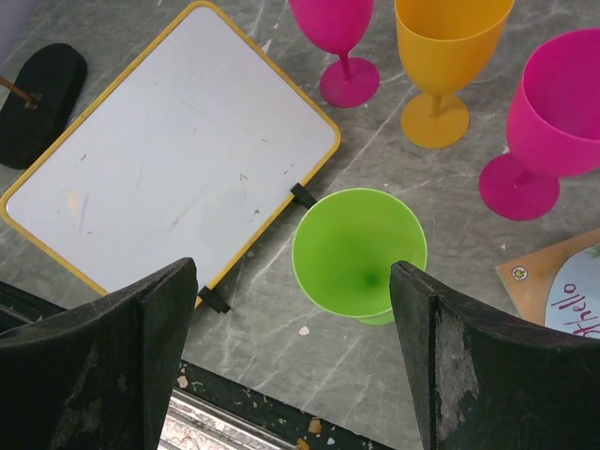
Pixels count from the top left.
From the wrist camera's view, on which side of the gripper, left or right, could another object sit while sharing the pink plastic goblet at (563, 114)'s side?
right
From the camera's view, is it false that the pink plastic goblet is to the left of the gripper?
yes
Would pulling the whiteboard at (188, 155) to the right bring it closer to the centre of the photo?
yes
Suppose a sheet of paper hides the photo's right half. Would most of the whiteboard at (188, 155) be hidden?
no
